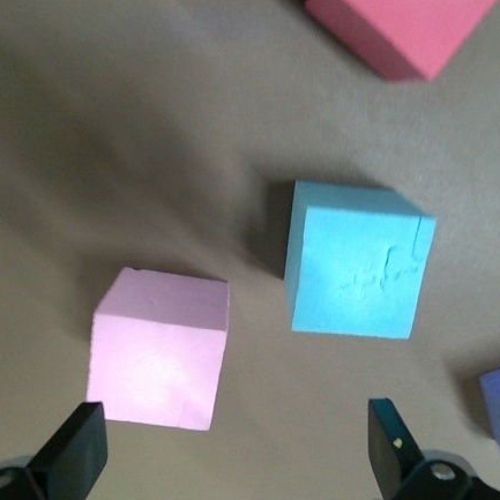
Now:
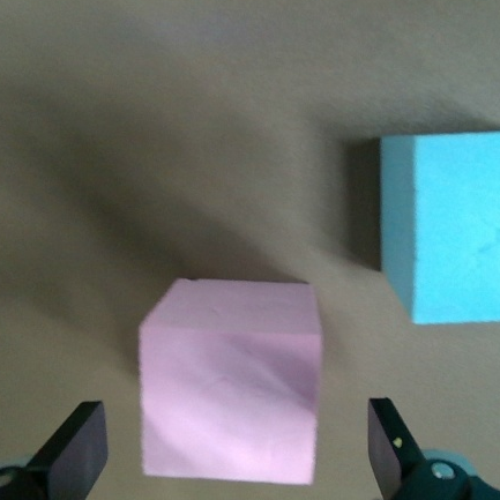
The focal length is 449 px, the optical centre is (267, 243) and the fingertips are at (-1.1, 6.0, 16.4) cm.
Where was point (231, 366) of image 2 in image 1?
[159, 346]
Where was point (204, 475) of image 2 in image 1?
[132, 419]
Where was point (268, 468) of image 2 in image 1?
[178, 418]
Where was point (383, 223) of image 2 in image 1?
[289, 247]
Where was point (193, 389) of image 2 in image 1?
[129, 360]
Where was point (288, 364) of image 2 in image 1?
[200, 349]
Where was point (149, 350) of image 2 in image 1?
[99, 330]
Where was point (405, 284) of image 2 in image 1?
[292, 301]
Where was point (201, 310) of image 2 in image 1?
[141, 300]
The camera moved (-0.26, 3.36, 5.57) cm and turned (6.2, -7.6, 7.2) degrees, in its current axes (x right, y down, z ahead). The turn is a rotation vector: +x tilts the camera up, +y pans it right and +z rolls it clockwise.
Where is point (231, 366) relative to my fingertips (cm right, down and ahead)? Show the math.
In image 1: (159, 346)
Lens distortion: small
Corrected for the turn = (159, 346) rotated by (-6.2, 7.6, -7.2) degrees = (235, 405)
Disparity in y = 405 - 366 = 39 px
Pixels from centre = 405 - 243 = 162 px
Depth = (focal length * move down - pixels from centre * move ahead) / disparity = (449 * 3.36 - 162 * 5.57) / 39 = (1508.64 - 902.34) / 39 = 606.3 / 39 = 15.5 cm
Right of the camera = (x - centre x) * depth / focal length = (231 - 267) * 15.5 / 449 = -1.2 cm
Down from the camera = (y - centre y) * depth / focal length = (366 - 243) * 15.5 / 449 = 4.2 cm
Offset = (right, down, depth) - fingertips = (-1.2, 4.2, 15.5) - (-1.1, 6.0, 16.4) = (-0.1, -1.8, -0.9) cm
Between the fingers? maybe
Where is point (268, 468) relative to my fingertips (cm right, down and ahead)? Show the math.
In image 1: (178, 418)
Lens distortion: small
Corrected for the turn = (178, 418) rotated by (-6.2, 7.6, -7.2) degrees = (262, 480)
Disparity in y = 480 - 468 = 12 px
Pixels from centre = 480 - 243 = 237 px
Depth = (focal length * move down - pixels from centre * move ahead) / disparity = (449 * 3.36 - 237 * 5.57) / 12 = (1508.64 - 1320.09) / 12 = 188.55 / 12 = 15.7 cm
Right of the camera = (x - centre x) * depth / focal length = (268 - 267) * 15.7 / 449 = 0.0 cm
Down from the camera = (y - centre y) * depth / focal length = (468 - 243) * 15.7 / 449 = 7.9 cm
Offset = (right, down, depth) - fingertips = (0.0, 7.9, 15.7) - (-1.1, 6.0, 16.4) = (1.1, 1.9, -0.7) cm
Between the fingers? no
